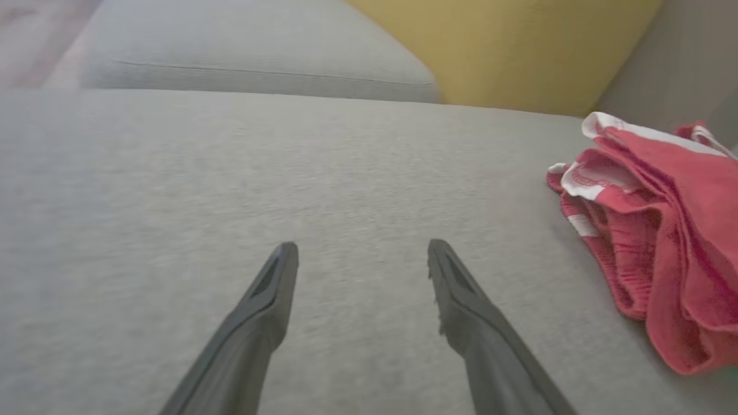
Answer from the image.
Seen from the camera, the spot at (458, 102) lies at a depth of 25.1 inches.
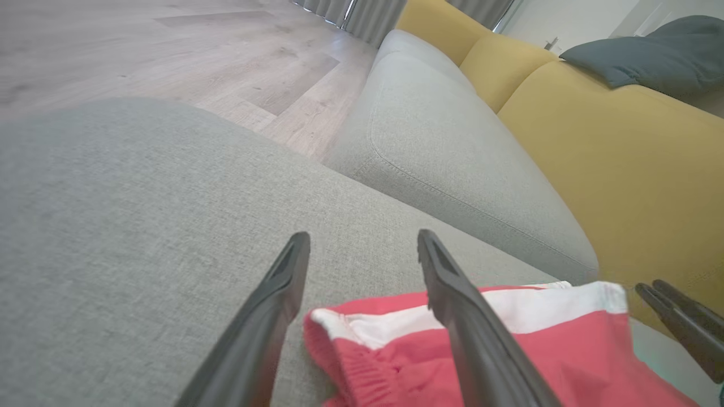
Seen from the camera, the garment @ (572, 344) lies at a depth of 7.4 inches.
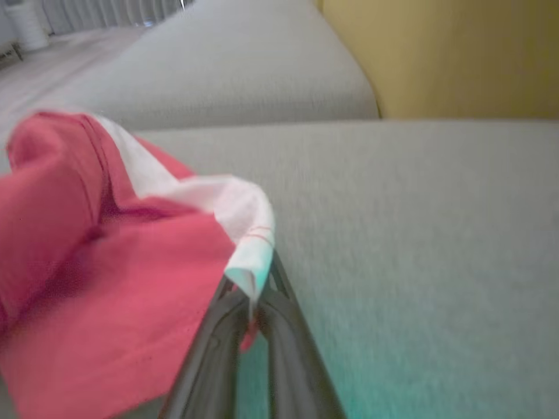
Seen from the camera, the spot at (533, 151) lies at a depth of 9.3 inches.
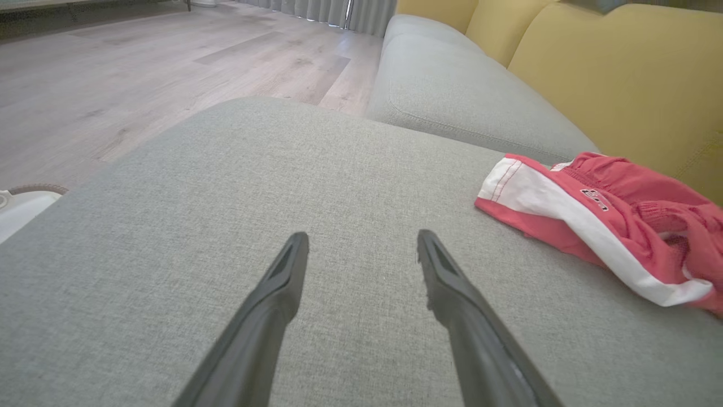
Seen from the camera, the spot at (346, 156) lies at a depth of 11.5 inches.
